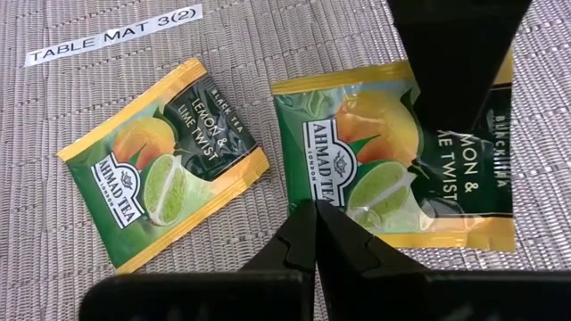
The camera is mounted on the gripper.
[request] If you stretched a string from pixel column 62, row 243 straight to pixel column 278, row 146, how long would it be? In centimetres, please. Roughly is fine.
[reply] Close to 9 cm.
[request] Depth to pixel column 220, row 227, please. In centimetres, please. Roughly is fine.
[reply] The camera is 11 cm from pixel column 220, row 227.
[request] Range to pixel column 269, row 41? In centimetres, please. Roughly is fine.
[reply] Roughly 12 cm.
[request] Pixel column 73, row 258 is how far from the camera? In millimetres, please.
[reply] It's roughly 111 mm from the lens.
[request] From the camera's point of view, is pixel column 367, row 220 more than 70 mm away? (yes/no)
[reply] Yes.
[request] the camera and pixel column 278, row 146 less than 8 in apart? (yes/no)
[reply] Yes.
